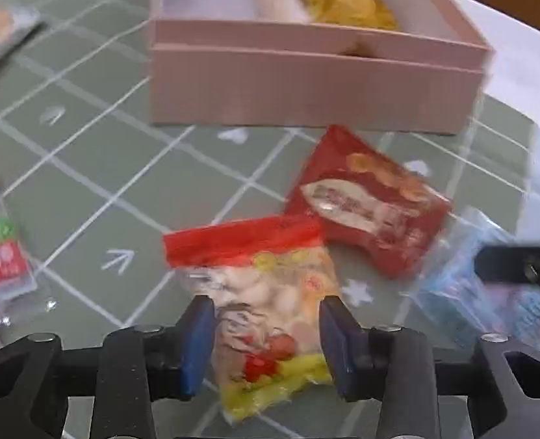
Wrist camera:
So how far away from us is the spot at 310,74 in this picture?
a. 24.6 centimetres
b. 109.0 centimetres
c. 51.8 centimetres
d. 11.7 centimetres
a
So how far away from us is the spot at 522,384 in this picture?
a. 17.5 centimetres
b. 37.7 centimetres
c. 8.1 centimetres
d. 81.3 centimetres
c
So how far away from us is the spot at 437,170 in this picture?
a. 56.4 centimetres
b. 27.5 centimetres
b
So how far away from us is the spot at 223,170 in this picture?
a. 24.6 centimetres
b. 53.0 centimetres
a
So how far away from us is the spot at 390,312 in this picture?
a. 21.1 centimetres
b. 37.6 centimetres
a
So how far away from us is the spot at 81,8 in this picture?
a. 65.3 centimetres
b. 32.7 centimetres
b
